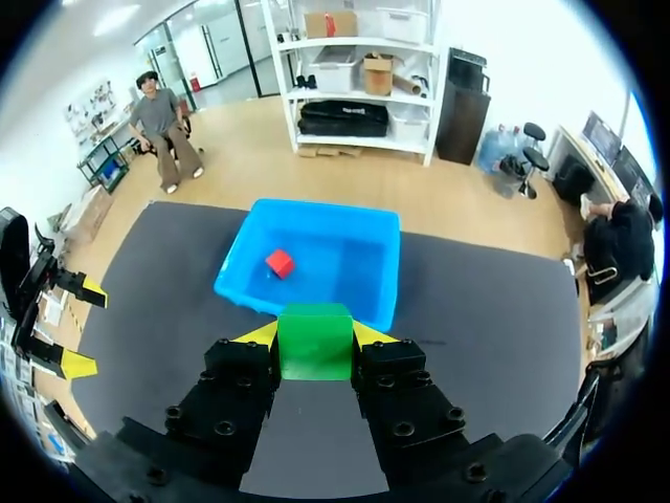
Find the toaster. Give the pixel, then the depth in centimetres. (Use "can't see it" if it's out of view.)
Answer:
can't see it
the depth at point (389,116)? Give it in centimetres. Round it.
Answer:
~145 cm
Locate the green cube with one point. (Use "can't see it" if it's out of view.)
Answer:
(315,342)
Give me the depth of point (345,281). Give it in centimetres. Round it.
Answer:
~33 cm
